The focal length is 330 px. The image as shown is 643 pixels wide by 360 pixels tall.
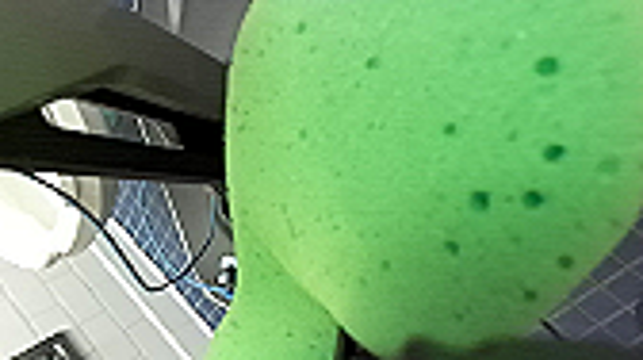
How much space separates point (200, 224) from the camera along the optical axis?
51.6 cm

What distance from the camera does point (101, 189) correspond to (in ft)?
1.648

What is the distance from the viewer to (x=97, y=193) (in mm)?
499
